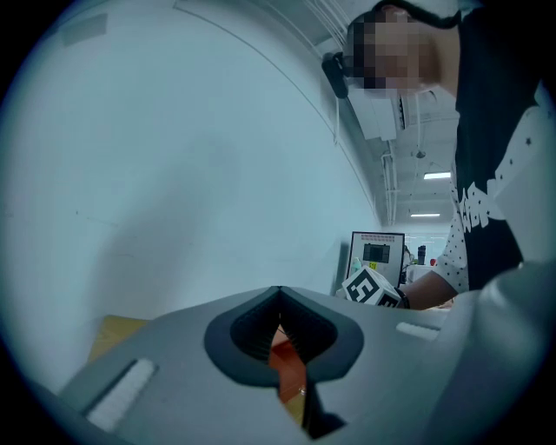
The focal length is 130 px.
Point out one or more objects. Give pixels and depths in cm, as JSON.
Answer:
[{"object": "monitor", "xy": [377, 253], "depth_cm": 88.6}]

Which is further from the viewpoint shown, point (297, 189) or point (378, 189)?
point (378, 189)

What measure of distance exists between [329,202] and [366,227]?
1.700 m

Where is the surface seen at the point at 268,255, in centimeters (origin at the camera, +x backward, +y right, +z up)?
(-54.9, -3.9, -14.4)

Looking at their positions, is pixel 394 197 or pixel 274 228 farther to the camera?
pixel 394 197

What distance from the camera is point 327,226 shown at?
94.1cm

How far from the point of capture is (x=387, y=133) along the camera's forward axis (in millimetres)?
1450

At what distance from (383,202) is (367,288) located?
5779mm

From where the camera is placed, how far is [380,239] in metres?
0.898

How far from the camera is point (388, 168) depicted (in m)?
2.100

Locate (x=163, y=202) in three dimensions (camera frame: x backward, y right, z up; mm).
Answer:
(-290, -312, 51)

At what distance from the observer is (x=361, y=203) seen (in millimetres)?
1886

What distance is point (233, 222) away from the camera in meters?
0.441

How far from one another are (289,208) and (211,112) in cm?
52.8

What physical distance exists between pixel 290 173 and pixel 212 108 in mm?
457

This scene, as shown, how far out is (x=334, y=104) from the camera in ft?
4.280

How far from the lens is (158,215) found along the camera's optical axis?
28.0cm

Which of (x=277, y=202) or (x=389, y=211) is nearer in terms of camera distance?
(x=277, y=202)
